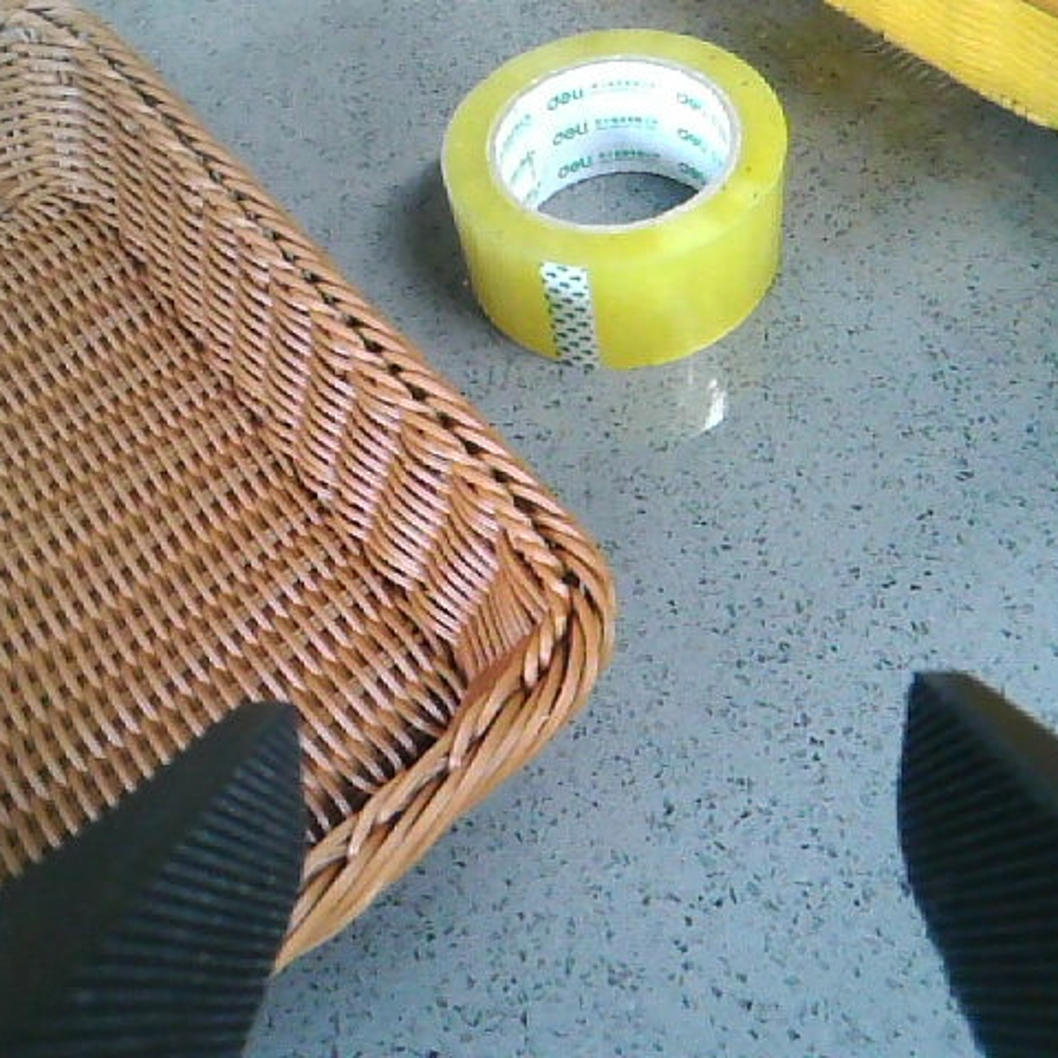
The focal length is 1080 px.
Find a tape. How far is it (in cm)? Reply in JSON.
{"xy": [620, 100], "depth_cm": 38.2}
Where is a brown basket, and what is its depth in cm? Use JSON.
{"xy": [210, 497], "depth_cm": 32.7}
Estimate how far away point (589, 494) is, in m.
0.335
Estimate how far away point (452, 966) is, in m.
0.262
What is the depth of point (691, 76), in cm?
36.4
